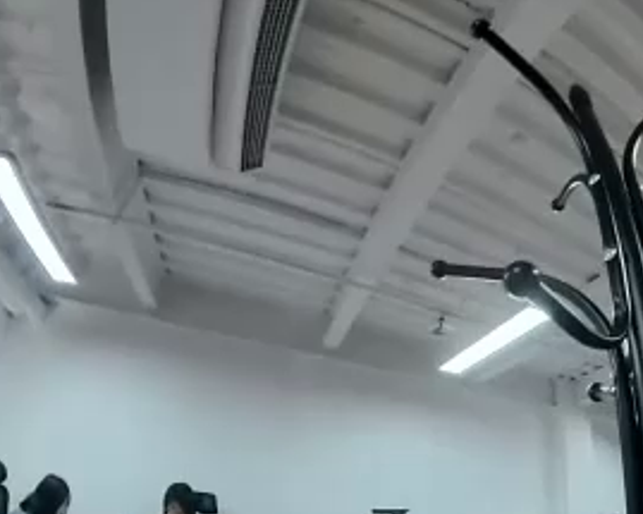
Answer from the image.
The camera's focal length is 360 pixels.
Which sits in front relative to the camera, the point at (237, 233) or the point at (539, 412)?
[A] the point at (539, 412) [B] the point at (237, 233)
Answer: B
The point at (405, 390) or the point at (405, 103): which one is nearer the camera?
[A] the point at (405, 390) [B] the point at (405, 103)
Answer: B
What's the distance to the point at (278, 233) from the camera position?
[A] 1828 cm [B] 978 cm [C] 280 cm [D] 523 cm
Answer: C
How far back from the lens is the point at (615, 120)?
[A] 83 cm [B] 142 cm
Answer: B
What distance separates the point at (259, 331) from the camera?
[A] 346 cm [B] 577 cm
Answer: A
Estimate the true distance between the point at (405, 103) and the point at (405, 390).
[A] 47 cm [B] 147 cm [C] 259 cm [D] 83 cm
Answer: C
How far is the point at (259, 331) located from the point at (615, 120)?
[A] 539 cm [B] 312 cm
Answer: B
